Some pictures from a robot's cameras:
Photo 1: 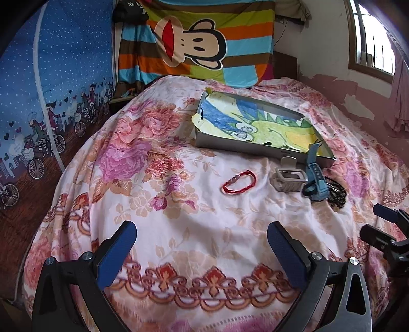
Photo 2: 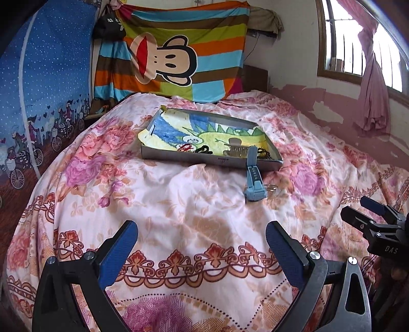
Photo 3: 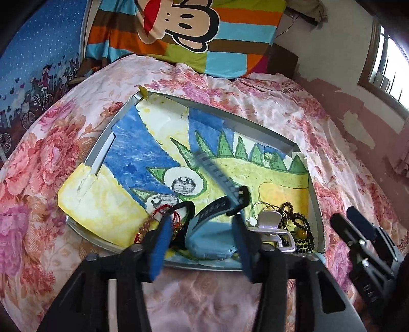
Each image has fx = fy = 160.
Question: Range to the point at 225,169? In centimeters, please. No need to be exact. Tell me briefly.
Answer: About 24 centimetres from the camera.

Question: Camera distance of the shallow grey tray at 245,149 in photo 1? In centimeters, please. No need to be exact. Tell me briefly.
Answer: 29 centimetres from the camera.

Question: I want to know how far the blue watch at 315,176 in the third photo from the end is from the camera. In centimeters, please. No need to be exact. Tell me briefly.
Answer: 23 centimetres or so.

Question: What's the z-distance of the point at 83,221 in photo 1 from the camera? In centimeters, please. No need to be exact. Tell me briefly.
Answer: 13 centimetres, roughly.

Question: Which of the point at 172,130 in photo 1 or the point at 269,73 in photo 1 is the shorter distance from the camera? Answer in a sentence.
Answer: The point at 172,130 in photo 1 is the nearer one.

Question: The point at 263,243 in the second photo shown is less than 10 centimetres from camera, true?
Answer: no

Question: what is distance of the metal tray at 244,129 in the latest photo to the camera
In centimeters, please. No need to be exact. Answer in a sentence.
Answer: That's 29 centimetres.

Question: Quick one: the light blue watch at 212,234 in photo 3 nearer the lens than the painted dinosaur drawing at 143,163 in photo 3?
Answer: yes

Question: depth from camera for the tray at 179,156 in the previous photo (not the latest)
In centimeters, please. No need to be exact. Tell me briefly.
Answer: Close to 33 centimetres.

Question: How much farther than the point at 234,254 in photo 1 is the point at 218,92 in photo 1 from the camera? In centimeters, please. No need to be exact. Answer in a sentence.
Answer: My estimate is 28 centimetres.

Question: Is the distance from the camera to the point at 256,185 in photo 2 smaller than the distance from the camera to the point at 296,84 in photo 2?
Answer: yes

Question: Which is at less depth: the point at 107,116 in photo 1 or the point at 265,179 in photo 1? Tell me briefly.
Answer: The point at 265,179 in photo 1.

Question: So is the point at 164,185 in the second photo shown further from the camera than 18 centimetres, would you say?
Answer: yes

